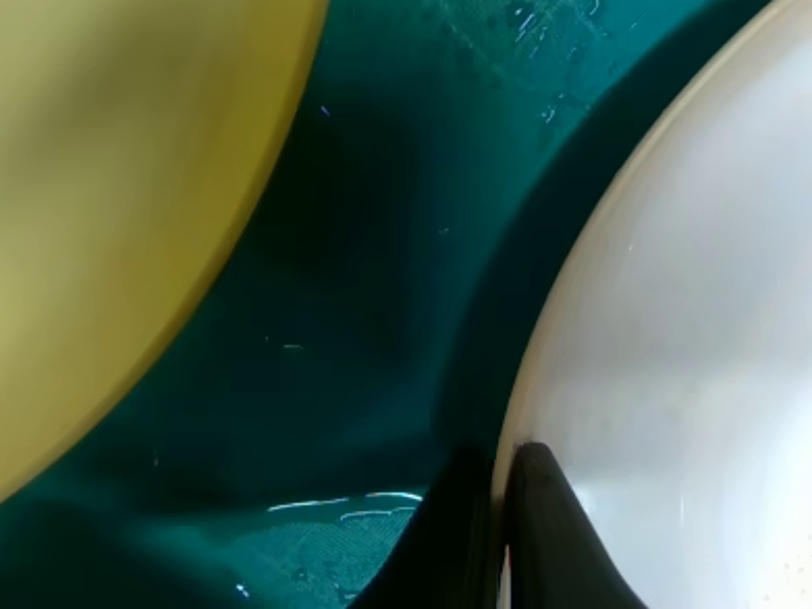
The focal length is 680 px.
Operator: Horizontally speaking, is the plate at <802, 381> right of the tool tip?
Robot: yep
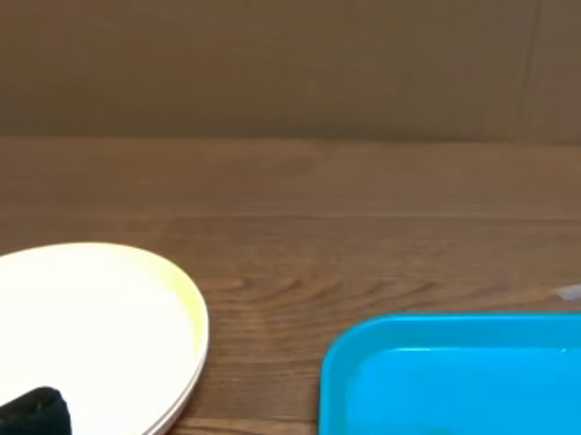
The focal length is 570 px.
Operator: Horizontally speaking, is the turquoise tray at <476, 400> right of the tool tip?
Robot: yep
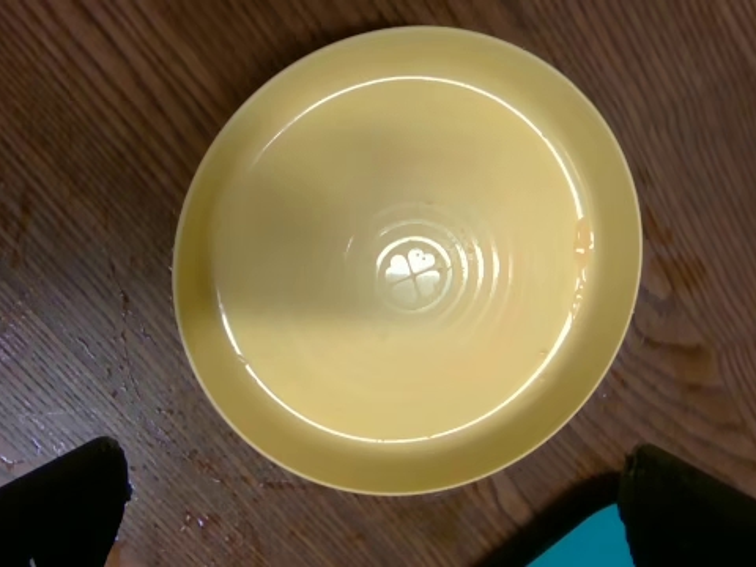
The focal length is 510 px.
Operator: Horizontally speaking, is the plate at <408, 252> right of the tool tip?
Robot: yep
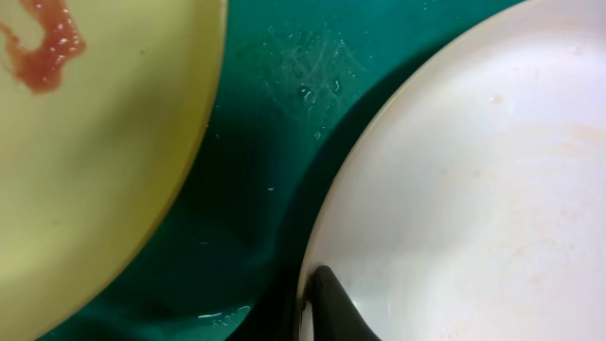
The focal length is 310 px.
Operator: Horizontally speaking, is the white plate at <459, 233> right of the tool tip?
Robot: yep
